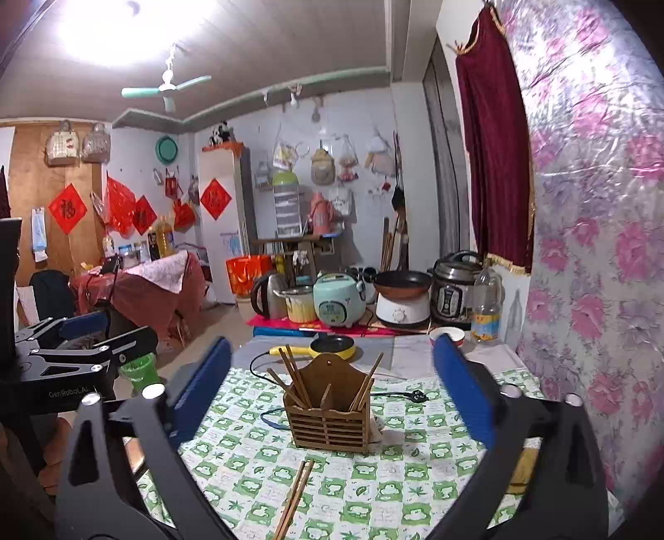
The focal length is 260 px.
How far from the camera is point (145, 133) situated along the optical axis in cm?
207.7

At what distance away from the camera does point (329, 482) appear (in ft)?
1.048

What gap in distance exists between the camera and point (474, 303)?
0.789 metres

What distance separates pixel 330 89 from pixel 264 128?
33.72 inches

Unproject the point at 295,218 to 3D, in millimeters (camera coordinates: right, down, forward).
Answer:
(-345, -434, 2314)

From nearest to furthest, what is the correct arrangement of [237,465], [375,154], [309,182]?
[237,465] → [375,154] → [309,182]

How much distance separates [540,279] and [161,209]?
10.899 ft

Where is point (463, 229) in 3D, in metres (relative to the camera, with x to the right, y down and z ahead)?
(1.246, -0.351, 2.199)

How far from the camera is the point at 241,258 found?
2.207m

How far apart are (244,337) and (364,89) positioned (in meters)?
2.646

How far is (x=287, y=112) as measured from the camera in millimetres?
2409

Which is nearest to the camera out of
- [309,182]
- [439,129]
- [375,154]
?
[439,129]

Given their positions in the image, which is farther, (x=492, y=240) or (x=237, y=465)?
(x=492, y=240)

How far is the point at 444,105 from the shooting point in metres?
1.927

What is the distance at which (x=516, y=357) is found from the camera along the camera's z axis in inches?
24.89

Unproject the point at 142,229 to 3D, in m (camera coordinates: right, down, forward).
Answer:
(-2.086, -0.399, 2.225)

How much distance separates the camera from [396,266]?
2499 mm

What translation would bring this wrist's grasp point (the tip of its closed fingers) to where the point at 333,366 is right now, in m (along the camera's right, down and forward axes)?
(-0.001, 0.142, 0.301)

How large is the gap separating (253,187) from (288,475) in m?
2.776

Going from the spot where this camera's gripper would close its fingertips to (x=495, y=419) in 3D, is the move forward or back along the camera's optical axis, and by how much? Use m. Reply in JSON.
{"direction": "back", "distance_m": 0.067}

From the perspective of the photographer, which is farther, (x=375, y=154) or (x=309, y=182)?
(x=309, y=182)

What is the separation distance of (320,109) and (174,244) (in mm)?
1953

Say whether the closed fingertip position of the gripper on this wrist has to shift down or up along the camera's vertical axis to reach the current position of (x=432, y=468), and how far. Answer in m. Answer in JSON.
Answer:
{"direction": "down", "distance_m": 0.316}

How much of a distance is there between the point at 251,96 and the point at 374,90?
1252 millimetres

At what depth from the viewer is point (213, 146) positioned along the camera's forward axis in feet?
7.550

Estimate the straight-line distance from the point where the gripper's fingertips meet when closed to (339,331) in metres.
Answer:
0.944

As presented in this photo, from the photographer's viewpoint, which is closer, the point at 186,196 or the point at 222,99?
the point at 222,99
